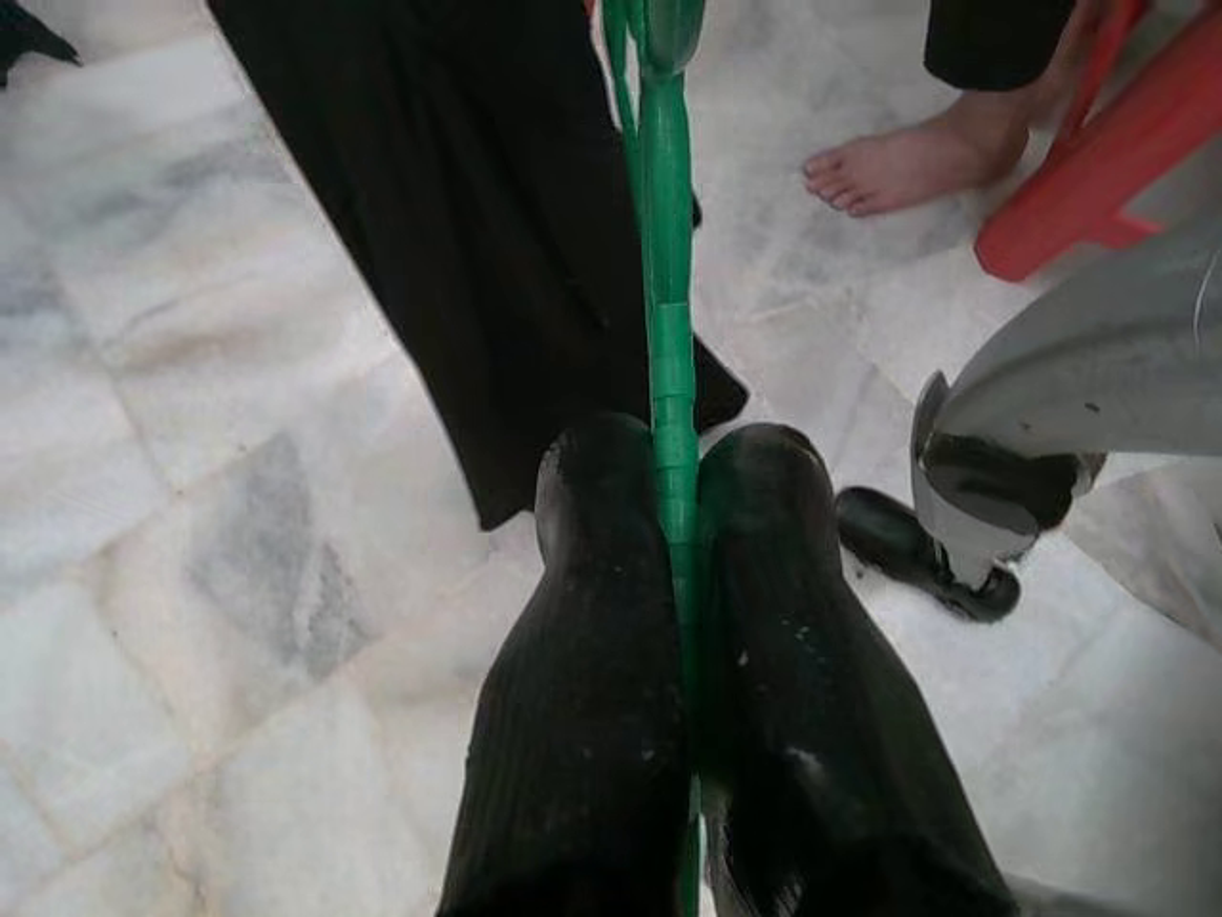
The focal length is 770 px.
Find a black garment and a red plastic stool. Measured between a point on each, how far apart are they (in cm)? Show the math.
Black garment: pixel (990, 46), depth ≈ 63.2 cm
Red plastic stool: pixel (1104, 157), depth ≈ 67.1 cm
Offset in the image plane ≈ 14.3 cm
Depth offset = 67.1 - 63.2 = 3.9 cm
Total distance = sqrt(offset in the image plane^2 + depth offset^2) = sqrt(14.3^2 + 3.9^2) = 14.8 cm
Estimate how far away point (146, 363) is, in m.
0.805
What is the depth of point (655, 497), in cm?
8.5
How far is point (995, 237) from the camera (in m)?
0.811
